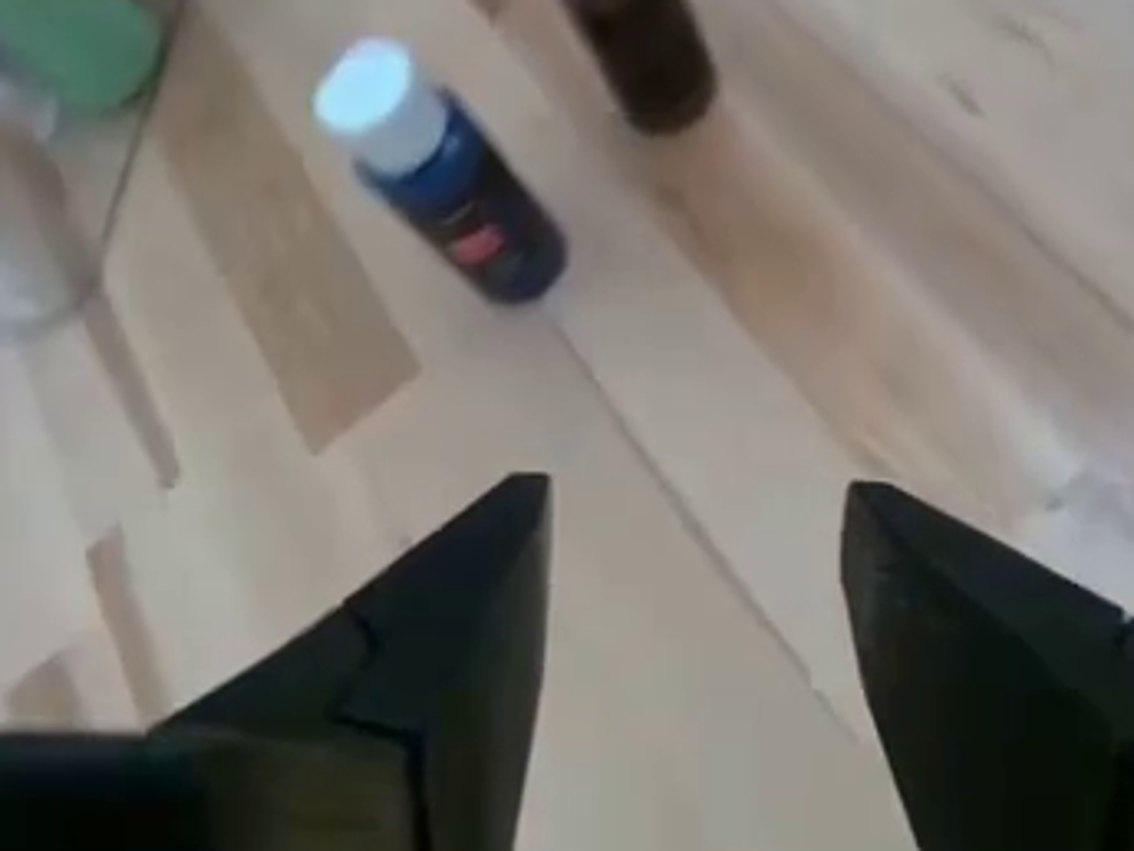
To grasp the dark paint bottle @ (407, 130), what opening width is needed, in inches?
1.2 inches
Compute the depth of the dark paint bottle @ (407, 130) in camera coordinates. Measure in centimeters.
26.4 centimeters
